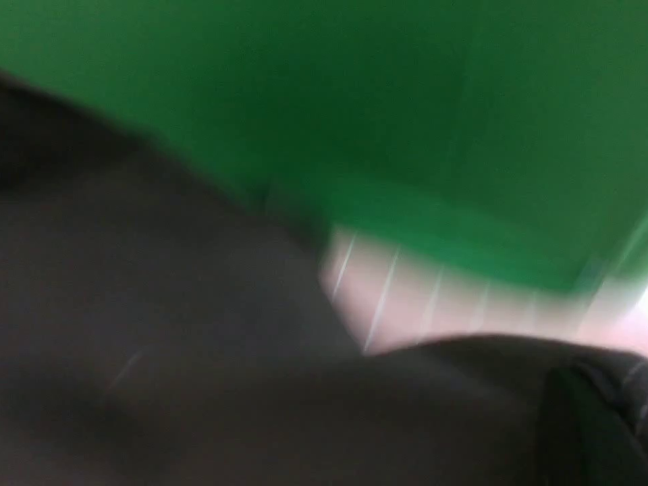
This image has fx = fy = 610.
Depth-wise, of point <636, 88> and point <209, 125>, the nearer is point <636, 88>.
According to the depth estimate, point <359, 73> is 516 mm from the camera.
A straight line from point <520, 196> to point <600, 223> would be 78 mm long.
